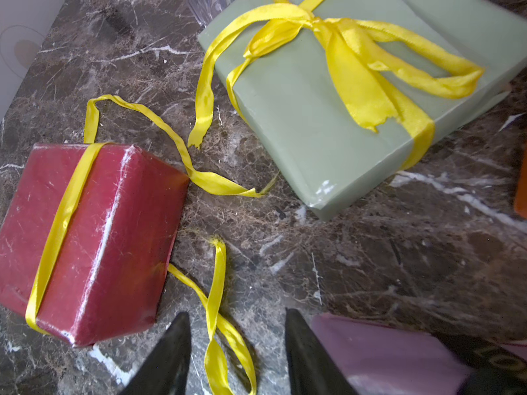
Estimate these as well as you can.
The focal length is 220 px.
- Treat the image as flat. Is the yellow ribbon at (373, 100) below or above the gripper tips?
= above
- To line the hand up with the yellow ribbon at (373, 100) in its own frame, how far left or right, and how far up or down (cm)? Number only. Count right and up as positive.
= [7.1, 7.7]
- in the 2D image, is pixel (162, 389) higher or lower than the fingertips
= lower
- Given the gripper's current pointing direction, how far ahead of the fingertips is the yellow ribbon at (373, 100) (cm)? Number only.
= 6.3
